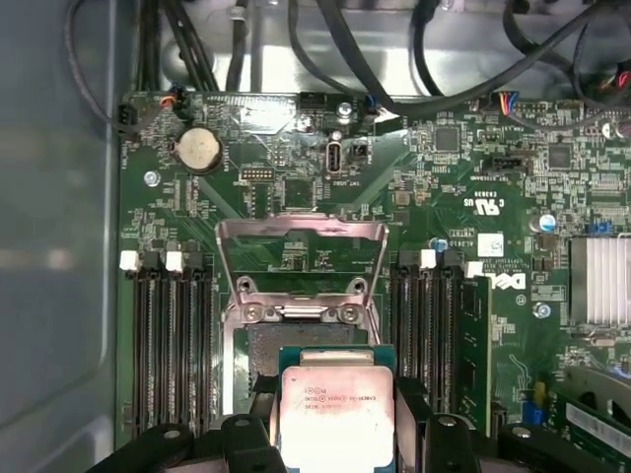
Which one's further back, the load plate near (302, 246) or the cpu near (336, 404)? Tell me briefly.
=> The load plate is more distant.
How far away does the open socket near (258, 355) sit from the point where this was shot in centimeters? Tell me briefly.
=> It's roughly 18.9 cm from the lens.
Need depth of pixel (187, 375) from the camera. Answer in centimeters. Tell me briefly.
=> Roughly 19.0 cm from the viewpoint.
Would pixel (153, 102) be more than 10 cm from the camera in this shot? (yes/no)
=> Yes.
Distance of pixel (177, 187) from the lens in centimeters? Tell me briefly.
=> It's roughly 19.3 cm from the lens.
